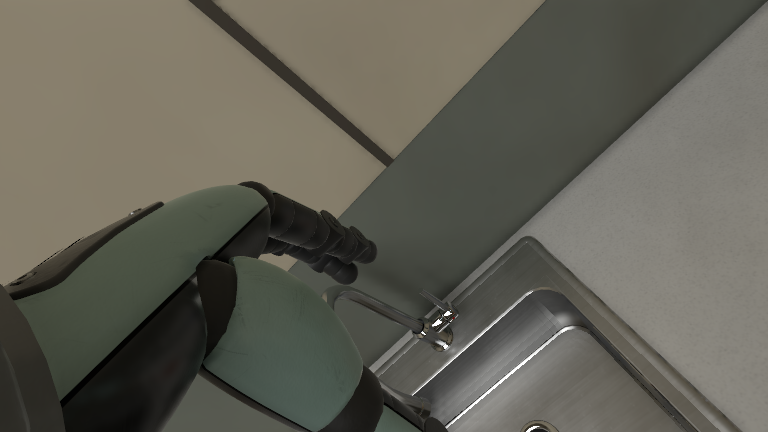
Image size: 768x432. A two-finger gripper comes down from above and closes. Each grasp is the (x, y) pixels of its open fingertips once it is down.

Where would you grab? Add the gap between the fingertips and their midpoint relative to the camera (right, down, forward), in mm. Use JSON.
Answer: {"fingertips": [[404, 317], [440, 297]], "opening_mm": 81, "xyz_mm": [68, 164, 718]}

